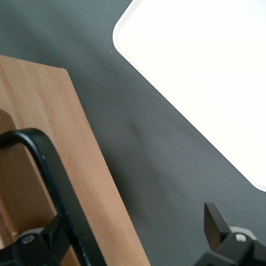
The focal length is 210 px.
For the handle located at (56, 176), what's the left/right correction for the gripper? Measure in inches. left by 1.7 in
